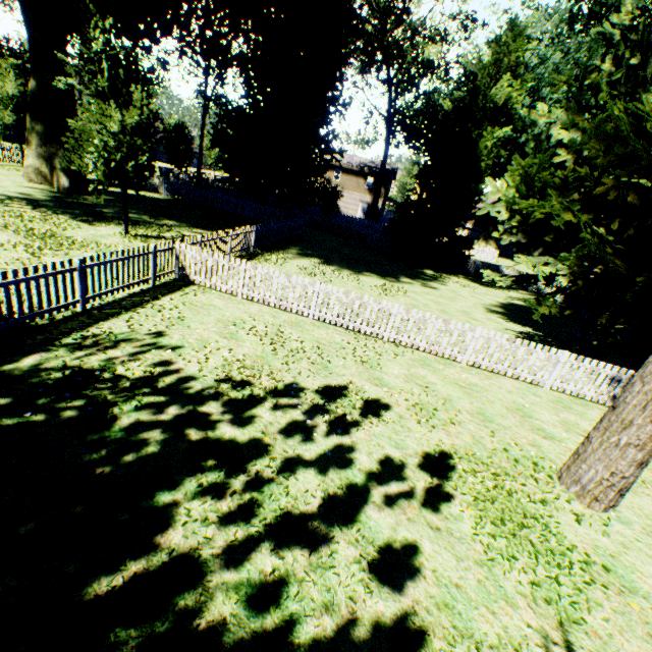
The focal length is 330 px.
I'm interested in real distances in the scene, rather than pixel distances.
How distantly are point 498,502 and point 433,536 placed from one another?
5.20 ft

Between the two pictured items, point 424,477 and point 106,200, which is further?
point 106,200

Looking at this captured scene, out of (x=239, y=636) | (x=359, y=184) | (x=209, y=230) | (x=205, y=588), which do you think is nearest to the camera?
(x=239, y=636)

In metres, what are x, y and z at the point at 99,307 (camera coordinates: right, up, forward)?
(-5.81, 0.48, 8.36)

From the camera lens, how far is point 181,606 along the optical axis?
10.8 ft

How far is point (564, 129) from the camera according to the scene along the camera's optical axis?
111 ft

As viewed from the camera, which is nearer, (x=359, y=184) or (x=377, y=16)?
(x=377, y=16)

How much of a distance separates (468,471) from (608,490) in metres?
2.32

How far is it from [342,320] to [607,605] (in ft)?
26.0

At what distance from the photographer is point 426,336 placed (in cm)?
1004

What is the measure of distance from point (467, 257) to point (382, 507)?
2290cm

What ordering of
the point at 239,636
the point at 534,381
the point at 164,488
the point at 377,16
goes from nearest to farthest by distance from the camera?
the point at 239,636 → the point at 164,488 → the point at 534,381 → the point at 377,16

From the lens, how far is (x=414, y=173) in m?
68.6

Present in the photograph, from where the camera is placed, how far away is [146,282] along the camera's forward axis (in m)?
10.3

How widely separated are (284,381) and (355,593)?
413 cm

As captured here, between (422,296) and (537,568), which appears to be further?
(422,296)

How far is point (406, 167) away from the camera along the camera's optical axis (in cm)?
6850

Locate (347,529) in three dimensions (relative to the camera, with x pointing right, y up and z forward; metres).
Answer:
(0.30, -2.77, 4.44)

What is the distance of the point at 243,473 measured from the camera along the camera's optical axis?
4.85 m

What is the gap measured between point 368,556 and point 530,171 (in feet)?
55.4

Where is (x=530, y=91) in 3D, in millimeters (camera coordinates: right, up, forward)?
(20030, 23027, 31969)

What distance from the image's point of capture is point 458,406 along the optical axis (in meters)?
7.89

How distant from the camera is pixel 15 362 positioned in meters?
5.91
